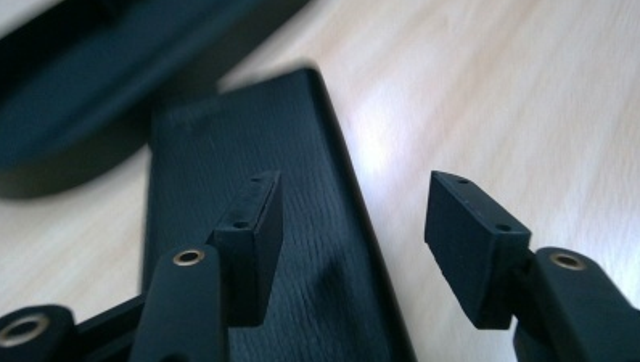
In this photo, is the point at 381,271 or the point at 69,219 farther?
the point at 69,219

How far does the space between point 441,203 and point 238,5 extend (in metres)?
0.25

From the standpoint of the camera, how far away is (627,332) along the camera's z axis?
0.162ft

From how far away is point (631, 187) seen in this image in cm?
13.9

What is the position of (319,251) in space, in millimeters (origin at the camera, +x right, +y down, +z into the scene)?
(0, 24, 117)

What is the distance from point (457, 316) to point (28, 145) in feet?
0.86

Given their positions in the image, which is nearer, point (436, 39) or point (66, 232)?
point (66, 232)

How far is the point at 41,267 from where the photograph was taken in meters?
0.17

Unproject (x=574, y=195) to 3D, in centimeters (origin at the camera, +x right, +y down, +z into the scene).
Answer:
(10.5, 0.6, 14.2)

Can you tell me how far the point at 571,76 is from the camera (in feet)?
0.58

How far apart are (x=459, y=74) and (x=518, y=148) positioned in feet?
0.18

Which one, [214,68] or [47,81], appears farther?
[47,81]

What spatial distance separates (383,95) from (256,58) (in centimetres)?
9.2

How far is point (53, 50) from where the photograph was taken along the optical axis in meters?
0.27

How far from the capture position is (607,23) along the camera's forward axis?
0.628ft

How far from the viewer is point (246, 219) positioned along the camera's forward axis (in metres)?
0.07

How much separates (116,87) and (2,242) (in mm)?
116

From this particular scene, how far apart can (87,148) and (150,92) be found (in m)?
0.04

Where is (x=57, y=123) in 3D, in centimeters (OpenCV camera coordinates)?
(-17.3, -3.8, 22.9)

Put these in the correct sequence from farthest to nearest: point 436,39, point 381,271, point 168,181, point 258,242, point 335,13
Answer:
point 335,13 > point 436,39 > point 168,181 > point 381,271 > point 258,242

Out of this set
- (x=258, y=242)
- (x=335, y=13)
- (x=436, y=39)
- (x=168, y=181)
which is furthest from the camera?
(x=335, y=13)

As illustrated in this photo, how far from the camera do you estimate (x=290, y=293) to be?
0.11m

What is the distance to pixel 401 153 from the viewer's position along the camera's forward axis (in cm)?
16.8
